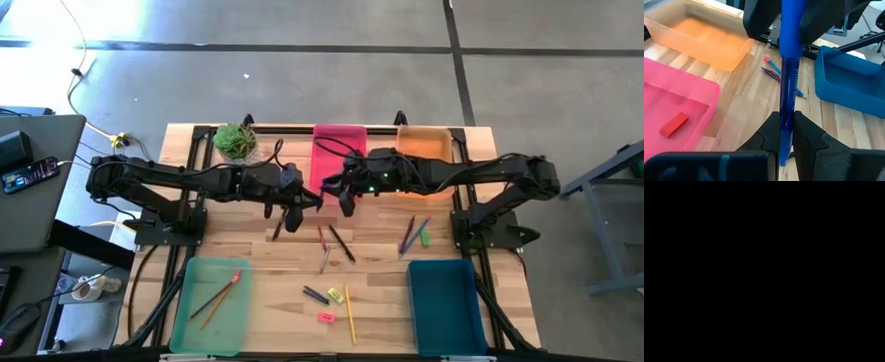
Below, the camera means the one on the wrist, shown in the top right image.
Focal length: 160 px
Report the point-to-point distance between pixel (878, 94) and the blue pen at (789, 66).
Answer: 0.562 m
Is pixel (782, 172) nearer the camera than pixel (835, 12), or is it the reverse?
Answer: Pixel (835, 12)
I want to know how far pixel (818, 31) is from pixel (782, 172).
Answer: 0.285 m
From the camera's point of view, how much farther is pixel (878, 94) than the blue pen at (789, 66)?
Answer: 0.430 m
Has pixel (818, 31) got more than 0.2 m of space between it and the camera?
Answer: No
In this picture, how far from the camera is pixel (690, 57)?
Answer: 0.435 m
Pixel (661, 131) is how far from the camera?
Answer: 0.293 m
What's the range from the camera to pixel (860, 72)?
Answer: 0.556 m
